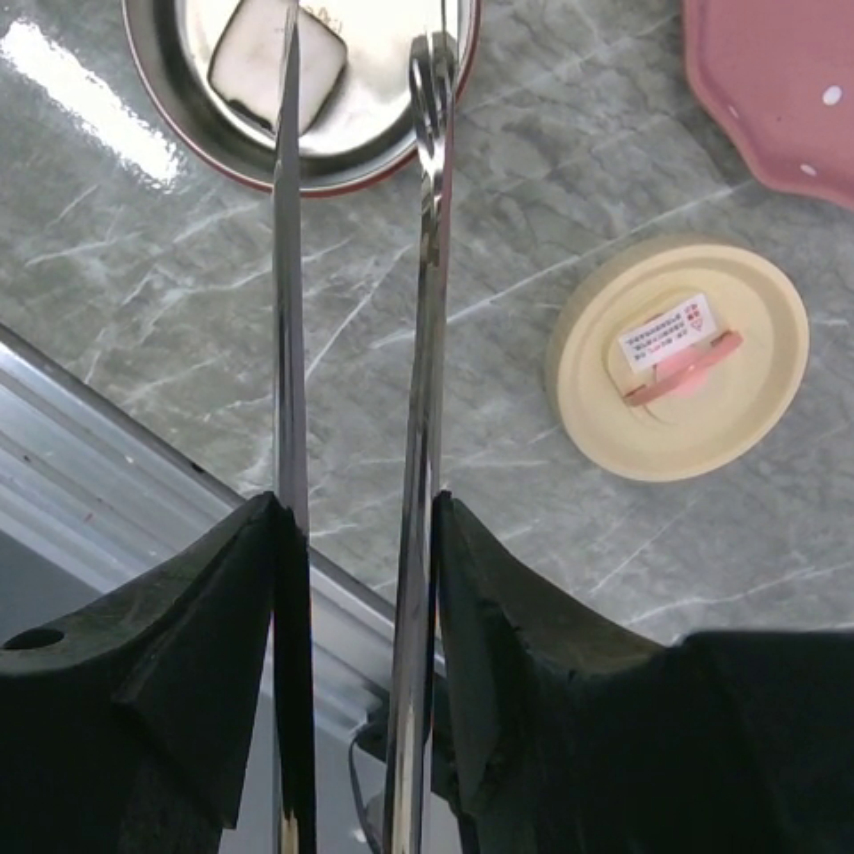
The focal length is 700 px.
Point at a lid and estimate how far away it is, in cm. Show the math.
Position in the image: (676, 360)
Edge pixels: (564, 424), (793, 287)
Apparent span = √((793 − 564)² + (424 − 287)²) = 267 px
True span ≈ 11.3 cm
Depth = focal length × true span ÷ apparent span = 700 × 11.3 ÷ 267 = 29.6 cm
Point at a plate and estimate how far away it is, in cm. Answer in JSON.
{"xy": [819, 88], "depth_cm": 27.5}
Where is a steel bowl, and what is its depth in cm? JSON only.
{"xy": [360, 137], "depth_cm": 26.8}
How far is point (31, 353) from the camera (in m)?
0.318
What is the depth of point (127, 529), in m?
0.361
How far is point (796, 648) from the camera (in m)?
0.034
